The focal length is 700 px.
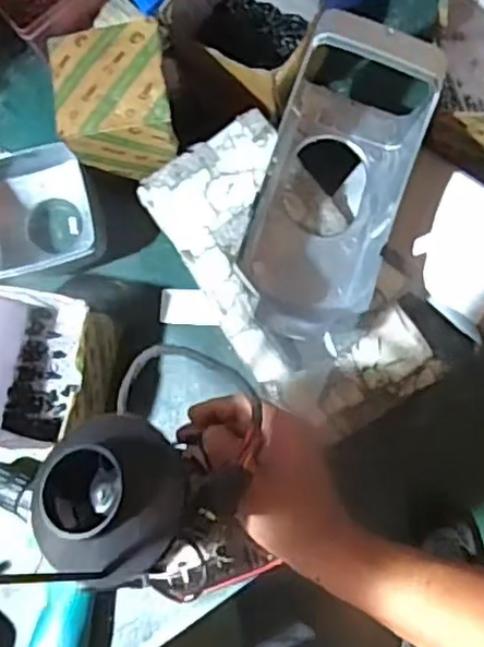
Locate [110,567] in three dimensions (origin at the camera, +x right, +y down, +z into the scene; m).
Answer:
(-0.078, 0.145, 0.423)

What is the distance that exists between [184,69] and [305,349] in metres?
0.32

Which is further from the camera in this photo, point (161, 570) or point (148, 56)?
point (148, 56)

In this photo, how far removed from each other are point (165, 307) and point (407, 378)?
26.0cm

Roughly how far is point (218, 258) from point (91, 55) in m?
0.21

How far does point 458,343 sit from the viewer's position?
67.7cm

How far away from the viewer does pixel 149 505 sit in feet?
1.37

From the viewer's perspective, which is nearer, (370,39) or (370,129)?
(370,39)

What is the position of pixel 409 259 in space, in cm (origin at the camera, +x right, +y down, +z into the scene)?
(15.8, -6.1, 65.2)

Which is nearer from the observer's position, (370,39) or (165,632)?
(370,39)

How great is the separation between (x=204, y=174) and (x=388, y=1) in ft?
0.97

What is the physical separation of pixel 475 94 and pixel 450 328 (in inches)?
9.67

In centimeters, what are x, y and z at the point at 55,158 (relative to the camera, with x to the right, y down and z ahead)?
(-20.7, -18.3, 78.3)

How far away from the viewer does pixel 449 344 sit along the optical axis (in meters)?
0.68

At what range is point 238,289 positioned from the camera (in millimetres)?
657

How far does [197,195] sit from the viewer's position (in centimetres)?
67.4

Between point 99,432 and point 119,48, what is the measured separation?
363mm

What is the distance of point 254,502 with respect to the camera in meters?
0.47

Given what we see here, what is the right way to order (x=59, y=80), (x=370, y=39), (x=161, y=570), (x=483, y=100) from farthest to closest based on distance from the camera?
(x=483, y=100), (x=59, y=80), (x=370, y=39), (x=161, y=570)

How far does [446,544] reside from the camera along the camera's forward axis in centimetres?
124.8

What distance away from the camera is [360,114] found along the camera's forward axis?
68.2cm

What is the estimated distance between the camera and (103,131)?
0.62 metres

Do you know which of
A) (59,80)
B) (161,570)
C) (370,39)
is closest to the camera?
(161,570)
